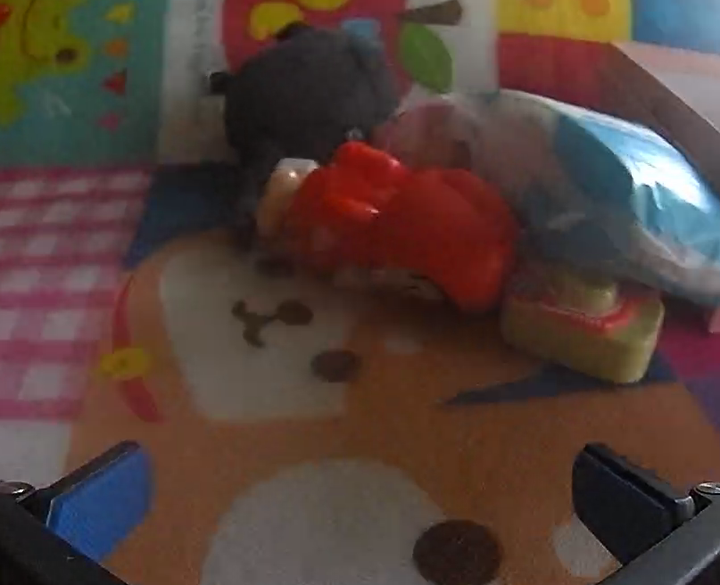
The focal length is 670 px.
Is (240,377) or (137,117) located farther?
(137,117)

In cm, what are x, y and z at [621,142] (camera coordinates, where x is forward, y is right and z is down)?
(20.5, 8.6, -5.0)

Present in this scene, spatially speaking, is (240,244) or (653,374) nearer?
(653,374)

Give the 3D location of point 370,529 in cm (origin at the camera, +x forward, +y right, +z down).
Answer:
(16.4, 0.3, 6.0)

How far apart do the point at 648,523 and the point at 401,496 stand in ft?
0.270

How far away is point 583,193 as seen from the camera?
201mm

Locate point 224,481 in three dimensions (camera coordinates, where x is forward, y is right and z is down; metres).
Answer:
(0.175, -0.037, 0.052)

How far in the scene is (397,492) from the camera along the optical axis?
6.83 inches

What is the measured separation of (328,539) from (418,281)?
9.5 centimetres

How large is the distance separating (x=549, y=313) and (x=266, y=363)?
0.093m

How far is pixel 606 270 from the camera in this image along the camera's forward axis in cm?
20.5

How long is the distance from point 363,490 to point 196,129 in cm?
24.6

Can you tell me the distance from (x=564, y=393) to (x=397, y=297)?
73 millimetres

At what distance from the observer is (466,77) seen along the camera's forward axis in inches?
15.18

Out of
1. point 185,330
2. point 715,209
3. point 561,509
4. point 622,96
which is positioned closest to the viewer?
point 561,509

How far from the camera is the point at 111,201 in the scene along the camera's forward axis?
30.9 cm

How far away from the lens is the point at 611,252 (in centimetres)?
19.6

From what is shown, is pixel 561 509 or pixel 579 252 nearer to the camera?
pixel 561 509

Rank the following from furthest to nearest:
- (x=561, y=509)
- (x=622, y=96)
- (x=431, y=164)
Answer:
(x=622, y=96), (x=431, y=164), (x=561, y=509)

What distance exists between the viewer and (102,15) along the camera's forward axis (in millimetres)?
350

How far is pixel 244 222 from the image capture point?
0.286m

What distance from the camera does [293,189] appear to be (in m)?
0.243

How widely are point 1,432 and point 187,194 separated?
16.4 centimetres
